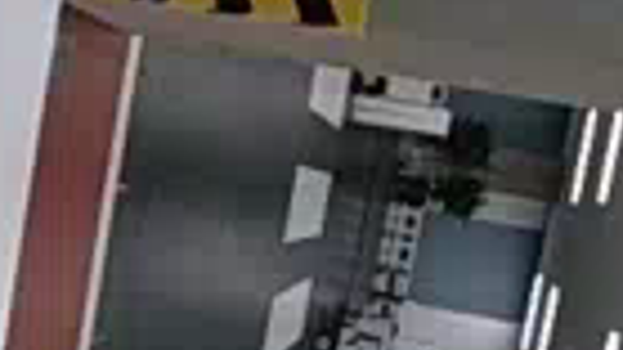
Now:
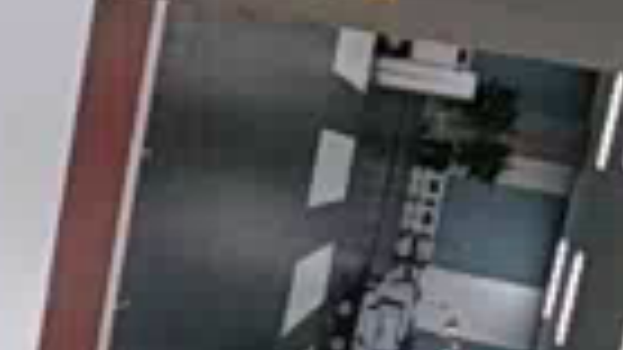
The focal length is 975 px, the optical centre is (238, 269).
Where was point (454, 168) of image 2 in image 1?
[430, 204]
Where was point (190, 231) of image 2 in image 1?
[166, 266]
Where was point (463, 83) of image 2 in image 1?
[437, 119]
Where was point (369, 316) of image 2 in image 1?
out of view
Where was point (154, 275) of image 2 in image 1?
[130, 311]
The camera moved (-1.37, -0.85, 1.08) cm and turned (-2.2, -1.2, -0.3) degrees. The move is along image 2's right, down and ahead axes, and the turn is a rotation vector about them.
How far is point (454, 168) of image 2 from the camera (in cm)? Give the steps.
Same point in image 1: (430, 204)
Lens distortion: small
With the camera's turn undone = (430, 204) rotated by (2.2, 1.2, 0.3) degrees = (452, 167)
Disparity in x = 452 - 454 = -2 px, too small to triangulate
Estimated depth ≈ 1349.7 cm
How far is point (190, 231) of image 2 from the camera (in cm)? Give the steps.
Same point in image 1: (166, 266)
Lens distortion: small
With the camera's turn undone = (166, 266) rotated by (2.2, 1.2, 0.3) degrees = (187, 228)
Disparity in x = 187 - 190 = -3 px, too small to triangulate
Estimated depth ≈ 404.4 cm
